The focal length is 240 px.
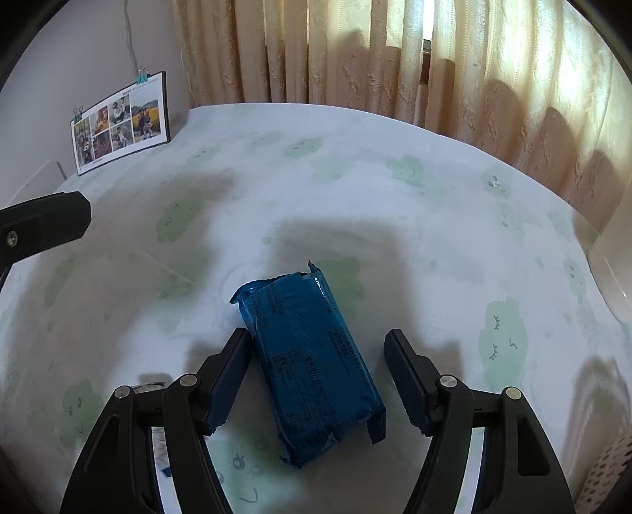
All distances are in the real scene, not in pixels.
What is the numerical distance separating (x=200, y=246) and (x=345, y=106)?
75.4 cm

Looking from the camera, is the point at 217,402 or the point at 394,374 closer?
the point at 217,402

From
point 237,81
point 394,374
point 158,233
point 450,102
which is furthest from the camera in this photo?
point 237,81

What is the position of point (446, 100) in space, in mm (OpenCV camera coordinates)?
(385, -496, 519)

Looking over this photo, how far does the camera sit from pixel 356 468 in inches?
3.21

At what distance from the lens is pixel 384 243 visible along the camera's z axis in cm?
16.7

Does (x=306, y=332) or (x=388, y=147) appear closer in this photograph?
(x=306, y=332)

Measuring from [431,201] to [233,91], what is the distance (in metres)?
0.943

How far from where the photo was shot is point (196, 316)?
132 millimetres

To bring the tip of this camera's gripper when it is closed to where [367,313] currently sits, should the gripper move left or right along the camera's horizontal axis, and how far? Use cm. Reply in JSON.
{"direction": "right", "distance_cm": 2.7}

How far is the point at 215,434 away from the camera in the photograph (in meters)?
0.090

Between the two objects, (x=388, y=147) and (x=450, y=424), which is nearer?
(x=450, y=424)

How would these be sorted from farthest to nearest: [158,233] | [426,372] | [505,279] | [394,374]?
[158,233] > [505,279] > [394,374] > [426,372]

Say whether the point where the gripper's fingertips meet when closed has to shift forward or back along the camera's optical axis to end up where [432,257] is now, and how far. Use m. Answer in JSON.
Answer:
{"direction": "forward", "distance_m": 0.030}

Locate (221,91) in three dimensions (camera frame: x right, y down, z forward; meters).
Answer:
(-0.404, -0.749, 0.776)

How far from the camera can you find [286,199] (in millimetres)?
199

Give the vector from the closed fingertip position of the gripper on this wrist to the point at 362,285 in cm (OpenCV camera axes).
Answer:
(2.6, -2.6, 1.7)

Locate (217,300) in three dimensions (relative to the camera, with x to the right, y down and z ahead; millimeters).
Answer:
(-61, 20, 139)

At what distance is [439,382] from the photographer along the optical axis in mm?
72

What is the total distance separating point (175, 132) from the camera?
14.11 inches

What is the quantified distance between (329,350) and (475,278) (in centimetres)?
12.0

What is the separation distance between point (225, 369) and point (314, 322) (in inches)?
1.73

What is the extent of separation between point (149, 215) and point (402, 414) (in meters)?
0.262

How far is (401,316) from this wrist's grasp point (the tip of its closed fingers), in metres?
0.048

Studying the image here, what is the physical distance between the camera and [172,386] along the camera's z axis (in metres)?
0.067

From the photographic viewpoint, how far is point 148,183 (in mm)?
240

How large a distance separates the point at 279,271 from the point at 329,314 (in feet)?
0.181
